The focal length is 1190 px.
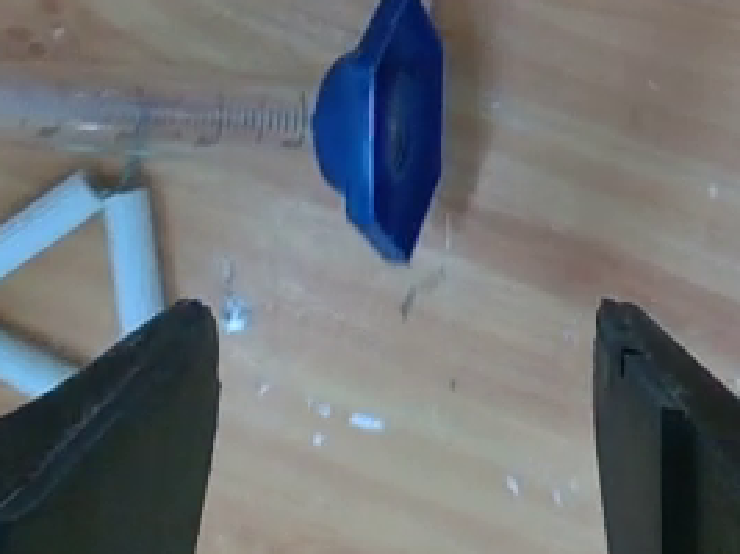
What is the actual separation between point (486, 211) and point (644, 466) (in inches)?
6.77

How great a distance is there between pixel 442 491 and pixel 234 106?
0.345 feet

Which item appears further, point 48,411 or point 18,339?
point 18,339

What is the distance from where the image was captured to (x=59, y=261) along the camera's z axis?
0.977 feet

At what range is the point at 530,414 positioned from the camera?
11.17 inches

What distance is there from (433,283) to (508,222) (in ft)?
0.076

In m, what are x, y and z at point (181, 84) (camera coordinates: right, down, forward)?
(-0.044, -0.045, 0.280)

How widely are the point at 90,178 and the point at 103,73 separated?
0.026 m

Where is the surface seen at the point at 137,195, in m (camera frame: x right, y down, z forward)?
(-0.054, -0.020, 0.282)

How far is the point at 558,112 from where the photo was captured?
0.865 feet

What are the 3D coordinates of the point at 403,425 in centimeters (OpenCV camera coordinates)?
(0.9, 3.5, 29.1)

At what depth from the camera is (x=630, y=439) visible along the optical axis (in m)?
0.115

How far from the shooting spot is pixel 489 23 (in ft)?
0.858

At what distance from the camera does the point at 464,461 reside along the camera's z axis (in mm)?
291

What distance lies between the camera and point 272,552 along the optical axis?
1.010 feet

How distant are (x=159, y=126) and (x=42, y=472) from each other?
19.9 centimetres

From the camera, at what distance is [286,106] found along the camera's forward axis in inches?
10.88

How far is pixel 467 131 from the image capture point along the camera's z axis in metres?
0.269

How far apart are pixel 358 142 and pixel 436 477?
0.334 feet
